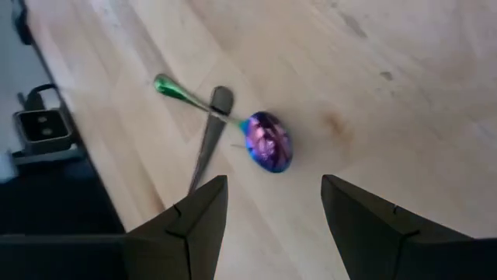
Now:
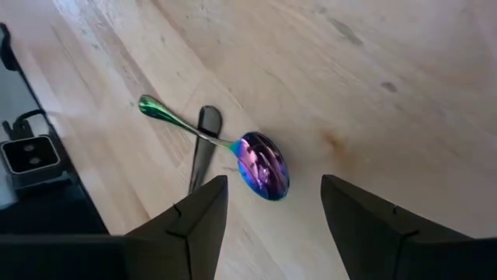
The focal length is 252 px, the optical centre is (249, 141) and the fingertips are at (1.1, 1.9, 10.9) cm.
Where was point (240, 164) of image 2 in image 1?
[247, 141]
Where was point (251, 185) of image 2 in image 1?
[255, 160]
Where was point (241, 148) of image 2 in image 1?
[249, 126]
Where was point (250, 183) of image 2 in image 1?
[255, 159]
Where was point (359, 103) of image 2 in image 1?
[360, 90]
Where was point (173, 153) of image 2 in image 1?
[184, 130]
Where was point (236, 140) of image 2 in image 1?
[245, 118]
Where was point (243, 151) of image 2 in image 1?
[251, 129]
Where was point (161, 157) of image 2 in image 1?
[172, 133]
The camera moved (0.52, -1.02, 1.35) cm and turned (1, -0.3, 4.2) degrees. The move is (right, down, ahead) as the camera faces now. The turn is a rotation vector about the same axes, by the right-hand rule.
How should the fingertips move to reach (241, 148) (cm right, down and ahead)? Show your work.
Same point in image 1: (249, 126)
Lens distortion: small
Corrected for the turn = (249, 126) rotated by (-1, 0.3, -4.2) degrees = (249, 130)
Parallax in y = 130 − 148 = -18 px
Pixels from centre = 130 − 141 = -11 px
Depth = (focal length × move down − pixels from centre × move ahead) ÷ parallax = (252 × (-1.02) − (-11) × 1.35) ÷ (-18) = (-257.04 − (-14.85)) ÷ (-18) = -242.19 ÷ (-18) = 13.5 cm
Right of the camera = (x − centre x) × depth ÷ focal length = (241 − 249) × 13.5 ÷ 252 = -0.4 cm
Down from the camera = (y − centre y) × depth ÷ focal length = (148 − 141) × 13.5 ÷ 252 = 0.4 cm
Offset = (right, down, depth) − fingertips = (-0.4, 0.4, 13.5) − (1.1, 1.9, 10.9) = (-1.5, -1.5, 2.6) cm
Would closing now pinch that exact spot? no
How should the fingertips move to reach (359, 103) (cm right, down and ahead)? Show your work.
Same point in image 1: (360, 90)
Lens distortion: small
Corrected for the turn = (360, 90) rotated by (-1, 0.3, -4.2) degrees = (357, 86)
Parallax in y = 86 − 103 = -17 px
Pixels from centre = 86 − 141 = -55 px
Depth = (focal length × move down − pixels from centre × move ahead) ÷ parallax = (252 × (-1.02) − (-55) × 1.35) ÷ (-17) = (-257.04 − (-74.25)) ÷ (-17) = -182.79 ÷ (-17) = 10.8 cm
Right of the camera = (x − centre x) × depth ÷ focal length = (359 − 249) × 10.8 ÷ 252 = 4.7 cm
Down from the camera = (y − centre y) × depth ÷ focal length = (103 − 141) × 10.8 ÷ 252 = -1.6 cm
Offset = (right, down, depth) − fingertips = (4.7, -1.6, 10.8) − (1.1, 1.9, 10.9) = (3.6, -3.5, -0.1) cm
Would closing now pinch that exact spot? no
